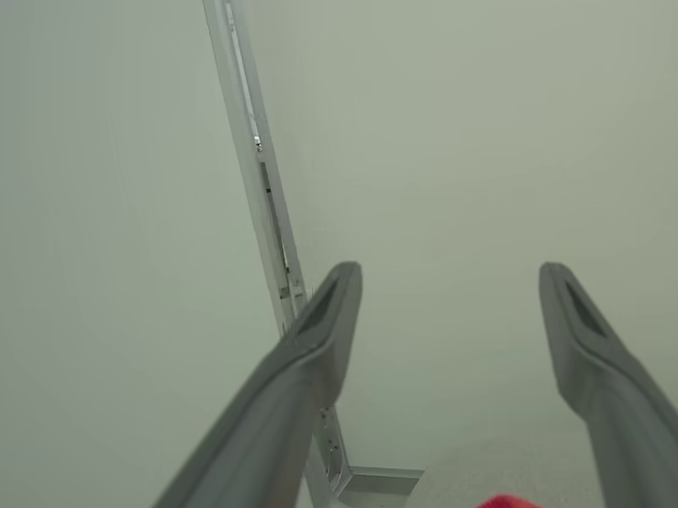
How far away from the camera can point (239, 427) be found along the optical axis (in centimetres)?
7.0

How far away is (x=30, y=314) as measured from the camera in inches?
18.83

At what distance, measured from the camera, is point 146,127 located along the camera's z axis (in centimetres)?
61.7

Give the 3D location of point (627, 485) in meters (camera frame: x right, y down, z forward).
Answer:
(0.041, 0.033, 0.056)

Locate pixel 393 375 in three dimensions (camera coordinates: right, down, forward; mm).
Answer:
(107, 240, 874)

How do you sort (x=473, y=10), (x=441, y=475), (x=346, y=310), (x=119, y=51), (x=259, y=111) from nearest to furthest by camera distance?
(x=346, y=310) < (x=441, y=475) < (x=119, y=51) < (x=473, y=10) < (x=259, y=111)

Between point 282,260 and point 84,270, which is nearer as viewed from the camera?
point 84,270

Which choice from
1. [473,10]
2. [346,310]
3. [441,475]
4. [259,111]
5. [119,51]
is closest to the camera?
[346,310]

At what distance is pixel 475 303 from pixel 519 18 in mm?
468

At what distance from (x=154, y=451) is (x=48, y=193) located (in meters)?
0.312

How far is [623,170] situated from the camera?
61.0 centimetres

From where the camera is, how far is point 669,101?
0.562 meters

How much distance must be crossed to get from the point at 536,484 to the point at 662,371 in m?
0.396

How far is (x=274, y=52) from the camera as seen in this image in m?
0.832

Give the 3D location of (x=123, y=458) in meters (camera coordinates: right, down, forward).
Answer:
(-0.234, 0.227, 0.539)

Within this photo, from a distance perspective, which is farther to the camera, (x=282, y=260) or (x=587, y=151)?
(x=282, y=260)

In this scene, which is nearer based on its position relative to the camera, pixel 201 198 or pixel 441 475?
pixel 441 475

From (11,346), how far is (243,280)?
1.053 ft

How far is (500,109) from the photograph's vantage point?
67.7 centimetres

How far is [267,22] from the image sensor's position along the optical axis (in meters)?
0.824

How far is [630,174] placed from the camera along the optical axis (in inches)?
23.85

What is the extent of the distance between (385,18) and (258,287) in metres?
0.489

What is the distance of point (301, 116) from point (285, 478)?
32.33 inches
